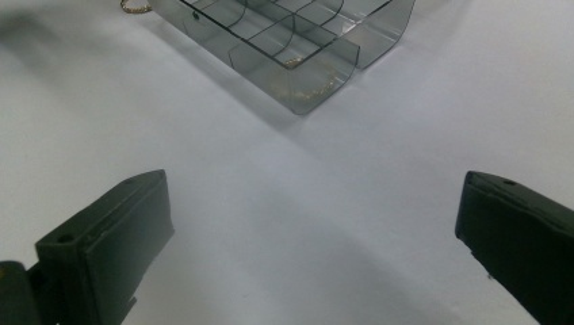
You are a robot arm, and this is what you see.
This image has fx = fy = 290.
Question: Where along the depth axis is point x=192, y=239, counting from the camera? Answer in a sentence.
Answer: The camera is 15.4cm from point x=192, y=239.

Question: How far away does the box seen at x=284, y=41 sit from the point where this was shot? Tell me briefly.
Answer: Somewhere near 23.4cm.

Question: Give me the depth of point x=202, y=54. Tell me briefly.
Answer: About 23.5cm from the camera.

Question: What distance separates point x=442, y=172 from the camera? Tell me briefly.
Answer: Somewhere near 16.3cm.

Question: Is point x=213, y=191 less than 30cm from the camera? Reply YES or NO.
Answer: YES.

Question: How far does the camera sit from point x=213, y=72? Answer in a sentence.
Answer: It's 22.3cm away.

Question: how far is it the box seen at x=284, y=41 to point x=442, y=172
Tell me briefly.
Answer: Around 15.2cm.

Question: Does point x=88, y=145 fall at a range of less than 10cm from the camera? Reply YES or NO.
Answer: NO.

